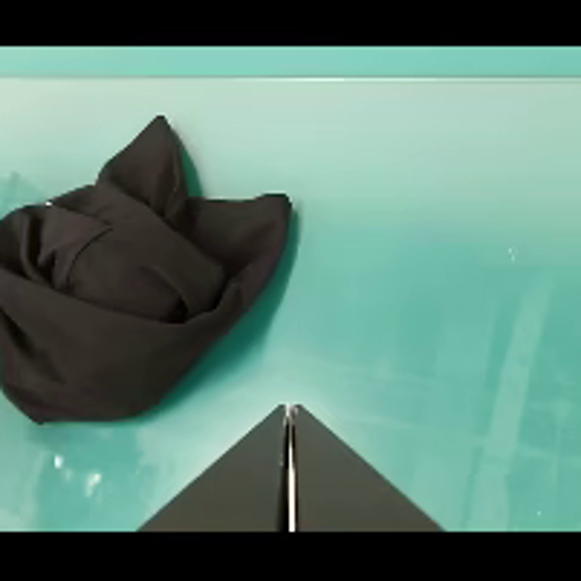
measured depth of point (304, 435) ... 0.144 m
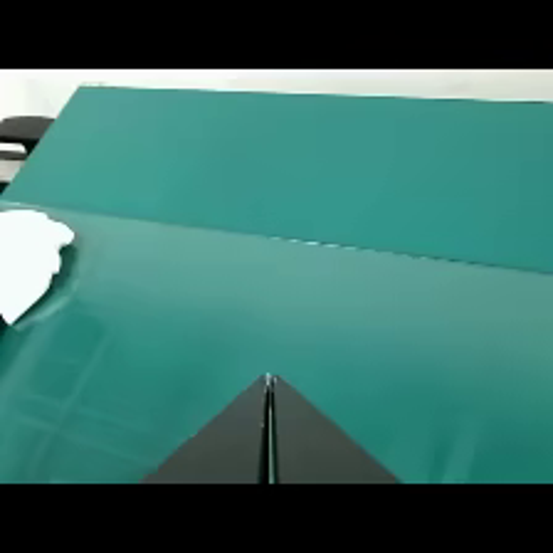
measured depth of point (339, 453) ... 0.114 m
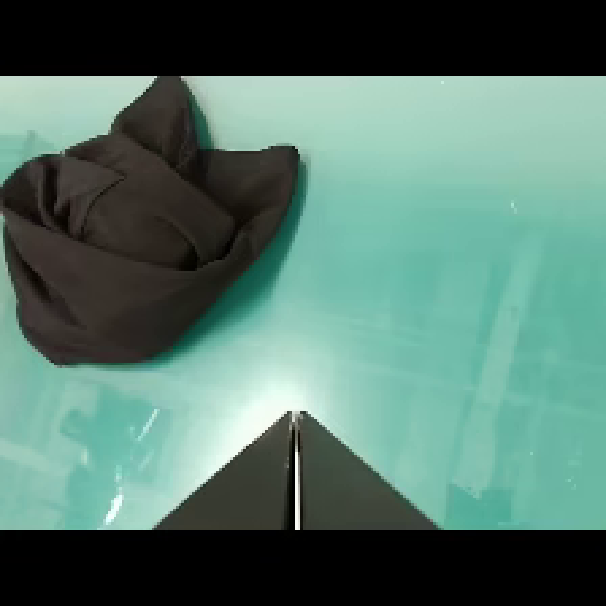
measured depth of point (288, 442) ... 0.144 m
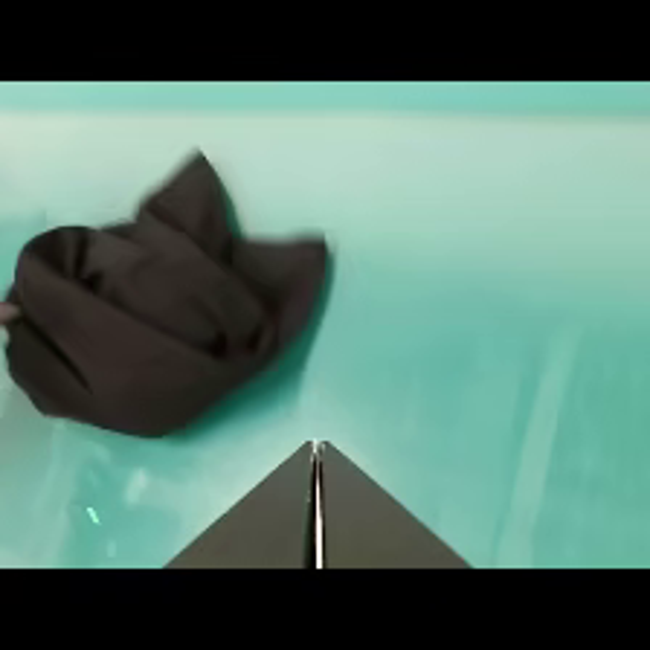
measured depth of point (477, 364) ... 0.507 m
